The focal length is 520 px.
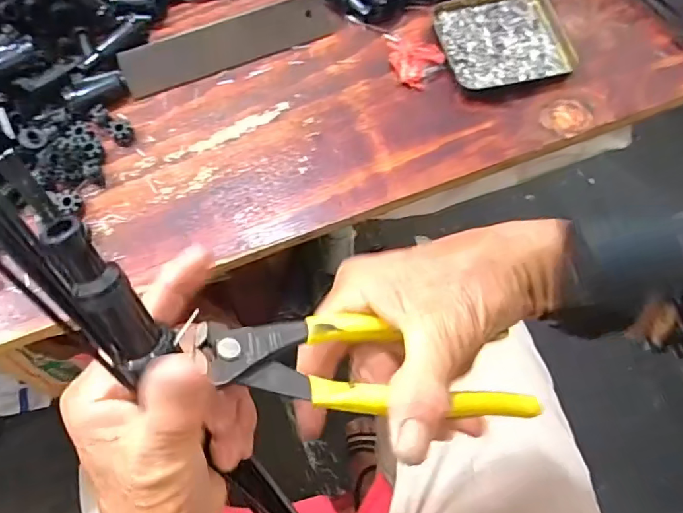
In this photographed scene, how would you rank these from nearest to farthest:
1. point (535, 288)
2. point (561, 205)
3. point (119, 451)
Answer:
1. point (119, 451)
2. point (535, 288)
3. point (561, 205)

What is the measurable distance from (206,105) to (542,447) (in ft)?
1.331

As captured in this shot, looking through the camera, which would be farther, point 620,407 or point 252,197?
point 620,407

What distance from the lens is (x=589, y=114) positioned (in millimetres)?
420

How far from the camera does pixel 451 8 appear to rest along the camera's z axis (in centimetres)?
45.6

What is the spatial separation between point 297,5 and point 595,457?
1097mm

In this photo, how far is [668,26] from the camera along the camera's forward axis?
454 millimetres

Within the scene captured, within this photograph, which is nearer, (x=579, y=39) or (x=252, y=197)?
(x=252, y=197)

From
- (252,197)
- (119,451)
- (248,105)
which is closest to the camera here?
(119,451)

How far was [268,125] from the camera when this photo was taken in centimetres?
41.7

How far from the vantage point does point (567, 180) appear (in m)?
1.200

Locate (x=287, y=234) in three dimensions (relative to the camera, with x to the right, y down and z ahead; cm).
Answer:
(-4.0, -1.6, 37.8)

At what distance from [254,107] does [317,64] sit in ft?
0.218

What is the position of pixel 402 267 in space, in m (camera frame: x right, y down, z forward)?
(0.029, 0.005, 0.250)

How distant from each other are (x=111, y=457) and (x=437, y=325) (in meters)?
0.147

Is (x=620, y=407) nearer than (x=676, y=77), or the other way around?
(x=676, y=77)

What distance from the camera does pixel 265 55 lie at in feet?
1.476

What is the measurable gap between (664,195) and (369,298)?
1333 mm

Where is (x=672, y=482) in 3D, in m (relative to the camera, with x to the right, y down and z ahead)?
(0.614, 0.423, 0.982)

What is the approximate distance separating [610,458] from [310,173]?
102.4cm

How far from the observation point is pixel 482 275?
9.32 inches

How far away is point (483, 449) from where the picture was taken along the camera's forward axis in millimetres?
441

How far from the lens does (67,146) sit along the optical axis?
386 millimetres
